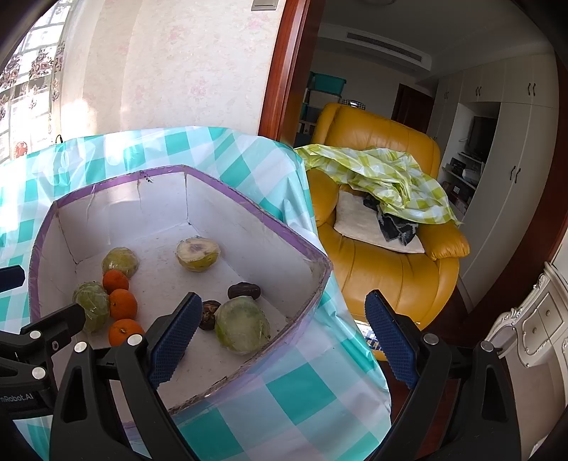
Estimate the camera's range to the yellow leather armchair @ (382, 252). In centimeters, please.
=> Roughly 82 centimeters.
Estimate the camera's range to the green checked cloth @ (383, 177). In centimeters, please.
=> Roughly 89 centimeters.
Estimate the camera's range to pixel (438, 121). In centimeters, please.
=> Roughly 236 centimeters.
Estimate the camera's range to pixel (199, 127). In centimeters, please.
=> Roughly 47 centimeters.
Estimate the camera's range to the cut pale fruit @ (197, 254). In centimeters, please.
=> Roughly 28 centimeters.
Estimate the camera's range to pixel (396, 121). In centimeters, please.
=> Roughly 358 centimeters.
